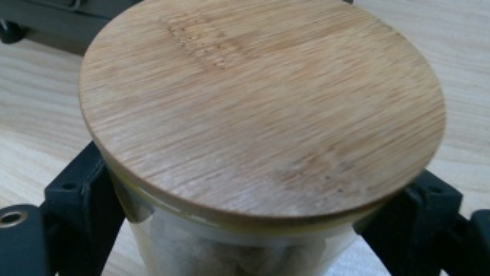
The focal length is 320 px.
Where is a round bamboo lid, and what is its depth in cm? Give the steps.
Position in the image: (262, 98)
Opposite edges: (81, 95), (444, 111)
Size in the image = √((444 − 81)² + (111 − 95)²) = 363 px
Physical size ≈ 7.1 cm
Distance from the camera = focal length × physical size ÷ size in the image = 320 × 7.1 ÷ 363 = 6.3 cm
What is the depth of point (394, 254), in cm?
7.3
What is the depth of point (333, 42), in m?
0.074
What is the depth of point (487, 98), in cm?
18.1
